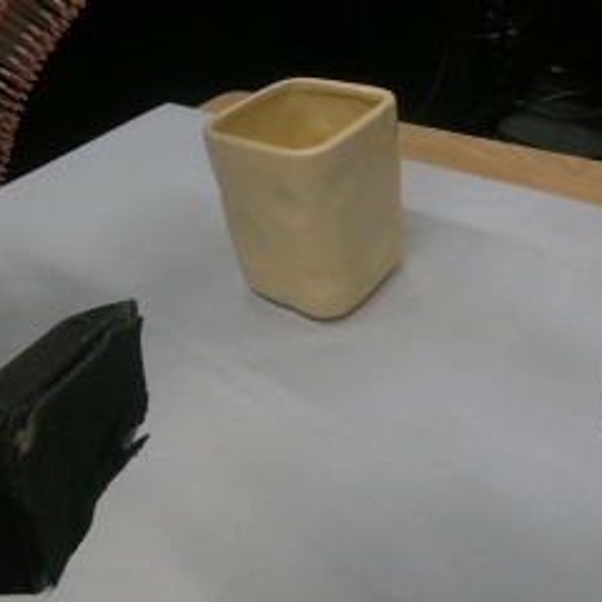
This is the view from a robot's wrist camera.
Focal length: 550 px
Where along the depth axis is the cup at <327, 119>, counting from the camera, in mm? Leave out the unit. 323
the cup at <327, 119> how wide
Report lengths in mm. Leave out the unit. 97
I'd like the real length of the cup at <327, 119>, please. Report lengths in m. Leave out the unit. 0.139
